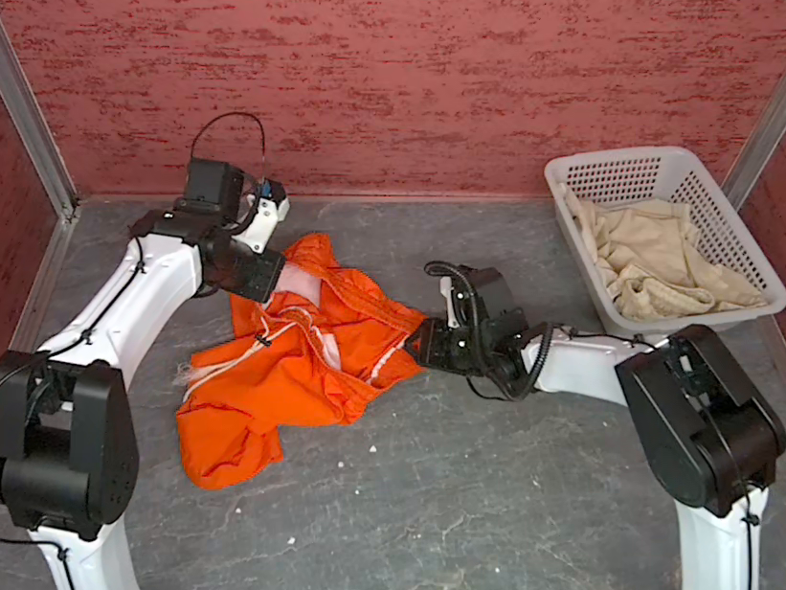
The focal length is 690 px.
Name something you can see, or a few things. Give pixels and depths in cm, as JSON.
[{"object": "beige shorts", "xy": [646, 256], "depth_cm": 110.9}, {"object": "white plastic laundry basket", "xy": [659, 246], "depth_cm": 111.2}]
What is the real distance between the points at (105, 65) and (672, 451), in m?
0.938
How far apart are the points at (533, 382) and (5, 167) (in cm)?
86.6
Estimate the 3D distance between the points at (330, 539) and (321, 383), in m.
0.207
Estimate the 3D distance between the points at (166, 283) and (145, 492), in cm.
41.6
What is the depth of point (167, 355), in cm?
103.7
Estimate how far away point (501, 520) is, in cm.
88.6
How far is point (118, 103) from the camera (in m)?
1.123
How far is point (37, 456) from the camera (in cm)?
50.9
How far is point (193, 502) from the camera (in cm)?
88.8
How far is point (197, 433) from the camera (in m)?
0.925
